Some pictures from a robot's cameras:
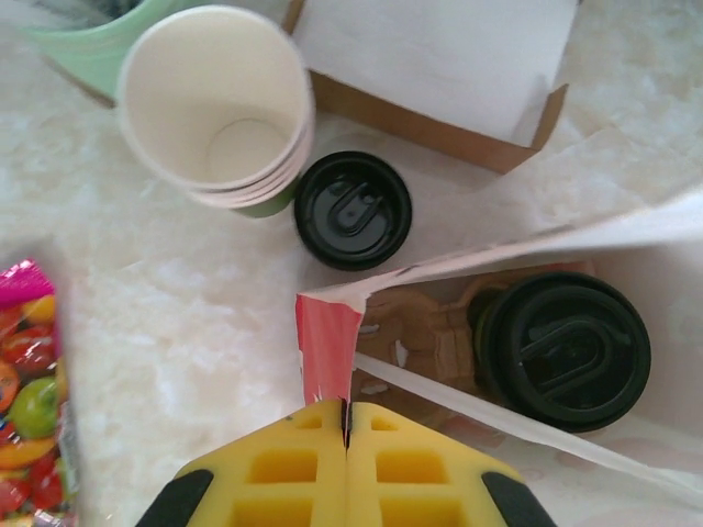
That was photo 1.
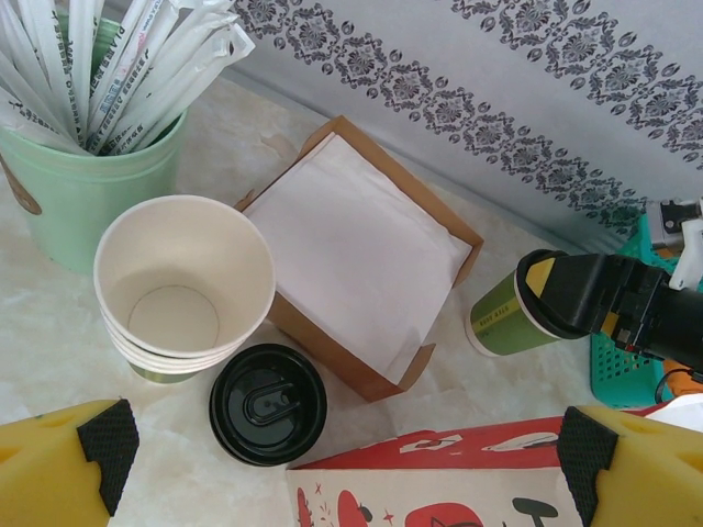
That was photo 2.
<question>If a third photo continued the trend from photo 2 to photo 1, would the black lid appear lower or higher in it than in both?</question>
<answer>higher</answer>
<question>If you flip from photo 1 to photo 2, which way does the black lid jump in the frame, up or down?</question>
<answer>down</answer>
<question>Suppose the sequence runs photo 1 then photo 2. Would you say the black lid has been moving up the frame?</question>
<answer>no</answer>
